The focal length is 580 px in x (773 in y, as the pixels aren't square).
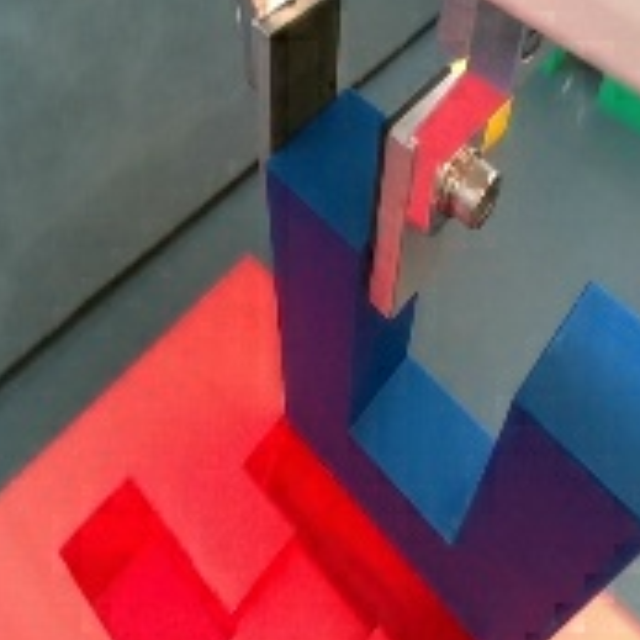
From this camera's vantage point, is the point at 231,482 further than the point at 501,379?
No

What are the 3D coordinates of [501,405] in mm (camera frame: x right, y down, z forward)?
(100, 35, 320)

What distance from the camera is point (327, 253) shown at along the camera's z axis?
0.489 feet

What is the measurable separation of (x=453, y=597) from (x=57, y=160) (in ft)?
0.900

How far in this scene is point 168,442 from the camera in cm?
24.1

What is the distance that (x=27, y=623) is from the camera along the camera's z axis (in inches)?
7.99

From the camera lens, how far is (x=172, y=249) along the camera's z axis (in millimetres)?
371

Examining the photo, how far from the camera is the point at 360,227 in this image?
0.461ft

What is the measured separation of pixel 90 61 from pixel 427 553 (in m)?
0.284

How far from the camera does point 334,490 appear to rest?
0.790 feet

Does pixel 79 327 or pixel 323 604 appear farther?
pixel 79 327

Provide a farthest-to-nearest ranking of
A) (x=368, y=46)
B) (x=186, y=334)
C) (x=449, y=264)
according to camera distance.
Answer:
(x=368, y=46) → (x=449, y=264) → (x=186, y=334)

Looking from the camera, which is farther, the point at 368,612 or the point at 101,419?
the point at 101,419

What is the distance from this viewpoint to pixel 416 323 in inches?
13.65

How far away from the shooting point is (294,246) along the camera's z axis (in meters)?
0.160

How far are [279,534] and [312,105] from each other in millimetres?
127

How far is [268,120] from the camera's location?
145 mm

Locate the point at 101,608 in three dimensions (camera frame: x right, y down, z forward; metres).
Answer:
(-0.096, 0.095, 0.249)

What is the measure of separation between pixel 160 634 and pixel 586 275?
0.295 m

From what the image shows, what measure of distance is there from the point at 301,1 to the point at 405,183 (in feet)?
0.153

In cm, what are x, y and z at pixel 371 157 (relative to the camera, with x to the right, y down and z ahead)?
(1.3, -3.1, 15.0)

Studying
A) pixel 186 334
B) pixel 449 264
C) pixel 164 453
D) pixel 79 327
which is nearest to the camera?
pixel 164 453

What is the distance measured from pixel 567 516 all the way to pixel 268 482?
14.1 cm
